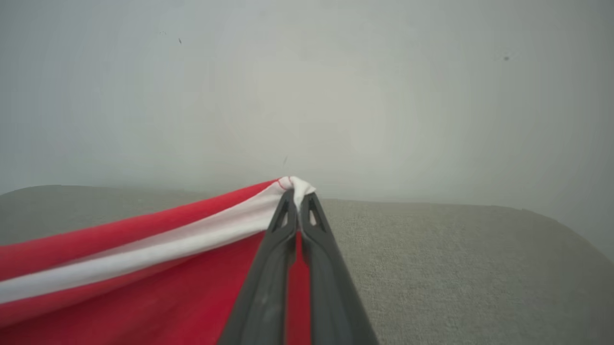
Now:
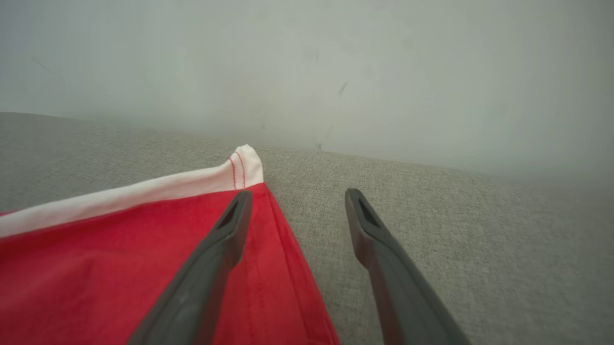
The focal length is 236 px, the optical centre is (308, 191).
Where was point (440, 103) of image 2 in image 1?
[338, 169]
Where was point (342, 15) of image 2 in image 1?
[283, 132]
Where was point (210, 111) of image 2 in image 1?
[211, 181]
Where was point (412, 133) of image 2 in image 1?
[329, 185]
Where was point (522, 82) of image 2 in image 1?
[372, 157]
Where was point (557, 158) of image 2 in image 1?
[404, 191]
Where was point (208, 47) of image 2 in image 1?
[212, 147]
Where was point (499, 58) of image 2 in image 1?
[358, 147]
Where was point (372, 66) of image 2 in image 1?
[301, 154]
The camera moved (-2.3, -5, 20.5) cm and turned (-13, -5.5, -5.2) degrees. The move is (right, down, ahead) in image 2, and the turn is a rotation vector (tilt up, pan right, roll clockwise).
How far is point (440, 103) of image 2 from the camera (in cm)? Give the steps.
Match in image 1: (338, 169)
Lens distortion: small
With the camera's turn undone = (338, 169) rotated by (13, 5.5, 5.2) degrees = (368, 116)
Parallax in x = 368 − 440 = -72 px
Pixels from centre = 368 − 308 = 60 px
Depth = (focal length × move right − pixels from centre × move ahead) / parallax = (236 × (-2.3) − 60 × 20.5) / (-72) = (-542.8 − 1230) / (-72) = -1772.8 / (-72) = 24.6 cm
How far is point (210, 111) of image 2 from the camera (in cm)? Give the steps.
Match in image 1: (211, 181)
Lens distortion: small
With the camera's turn undone = (211, 181) rotated by (13, 5.5, 5.2) degrees = (237, 119)
Parallax in x = 237 − 210 = 27 px
Pixels from centre = 237 − 308 = -71 px
Depth = (focal length × move right − pixels from centre × move ahead) / parallax = (236 × (-2.3) − (-71) × 20.5) / 27 = (-542.8 − (-1455.5)) / 27 = 912.7 / 27 = 33.8 cm
